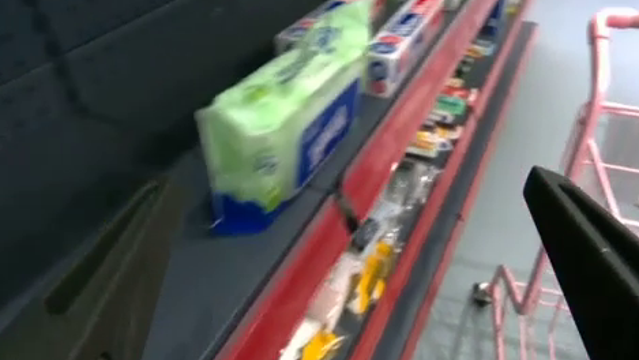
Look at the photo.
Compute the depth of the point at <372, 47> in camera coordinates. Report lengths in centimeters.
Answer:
That's 45.7 cm.
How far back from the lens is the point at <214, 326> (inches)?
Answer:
10.8 in.
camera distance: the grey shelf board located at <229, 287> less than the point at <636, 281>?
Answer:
No
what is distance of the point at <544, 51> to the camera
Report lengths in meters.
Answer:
I'd say 2.366 m.
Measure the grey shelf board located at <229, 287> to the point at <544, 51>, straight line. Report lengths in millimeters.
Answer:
Roughly 2518 mm.
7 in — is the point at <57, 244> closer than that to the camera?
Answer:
No
